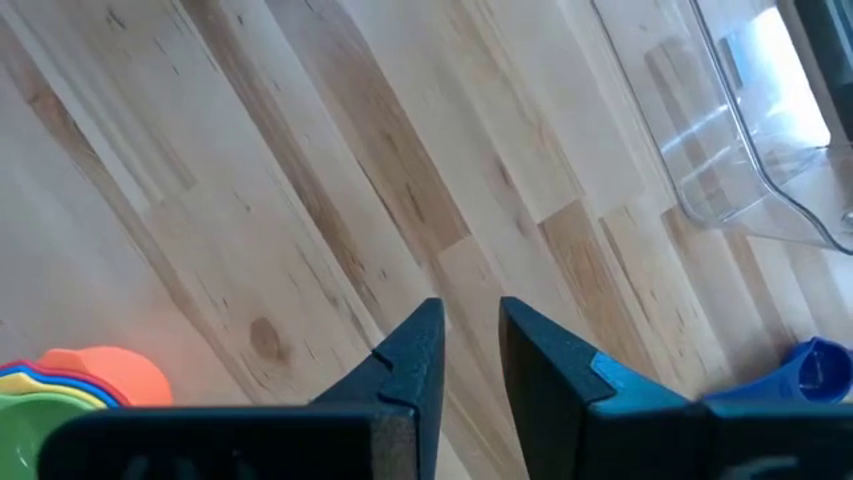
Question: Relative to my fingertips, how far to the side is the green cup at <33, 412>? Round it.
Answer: 20cm to the left

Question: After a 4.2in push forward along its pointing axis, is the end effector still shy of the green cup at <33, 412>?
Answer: No

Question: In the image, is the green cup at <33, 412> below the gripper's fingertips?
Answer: Yes

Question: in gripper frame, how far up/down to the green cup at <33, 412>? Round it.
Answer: 9cm down

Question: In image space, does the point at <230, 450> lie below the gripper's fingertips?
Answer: Yes

